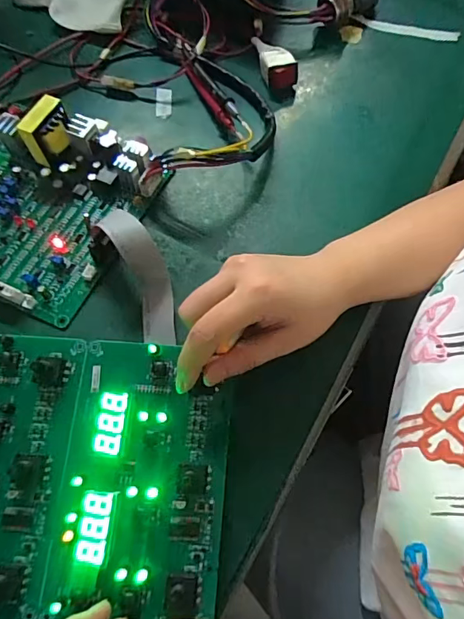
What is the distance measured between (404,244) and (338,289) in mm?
70

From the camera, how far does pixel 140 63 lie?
1.595ft

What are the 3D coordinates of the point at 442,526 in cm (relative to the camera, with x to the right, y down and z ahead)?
(9.8, 10.0, 21.3)

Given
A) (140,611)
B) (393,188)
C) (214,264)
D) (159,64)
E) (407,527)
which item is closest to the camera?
(407,527)

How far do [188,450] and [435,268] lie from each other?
0.733ft

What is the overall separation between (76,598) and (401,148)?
44.7 centimetres

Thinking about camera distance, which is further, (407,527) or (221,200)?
(221,200)

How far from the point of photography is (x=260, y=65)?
466 mm

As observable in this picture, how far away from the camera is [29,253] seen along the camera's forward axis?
39.2 cm

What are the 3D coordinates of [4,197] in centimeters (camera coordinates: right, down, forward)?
(-19.2, -9.7, 40.2)

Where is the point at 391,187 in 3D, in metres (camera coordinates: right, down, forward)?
(0.155, -0.119, 0.427)

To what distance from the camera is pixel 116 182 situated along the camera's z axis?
0.408m

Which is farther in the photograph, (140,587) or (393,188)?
(393,188)

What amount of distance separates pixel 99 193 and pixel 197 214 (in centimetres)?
8.8

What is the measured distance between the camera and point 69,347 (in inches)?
12.94

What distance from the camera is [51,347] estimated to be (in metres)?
0.329

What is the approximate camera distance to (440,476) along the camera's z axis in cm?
22.6

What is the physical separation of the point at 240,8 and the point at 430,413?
1.514 ft

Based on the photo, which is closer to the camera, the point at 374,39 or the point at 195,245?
the point at 195,245

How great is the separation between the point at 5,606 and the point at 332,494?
28.5cm

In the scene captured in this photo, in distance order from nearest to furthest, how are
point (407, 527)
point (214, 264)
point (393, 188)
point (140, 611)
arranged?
point (407, 527) < point (140, 611) < point (214, 264) < point (393, 188)

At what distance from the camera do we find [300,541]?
43.5cm

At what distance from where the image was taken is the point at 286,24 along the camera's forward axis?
0.482m
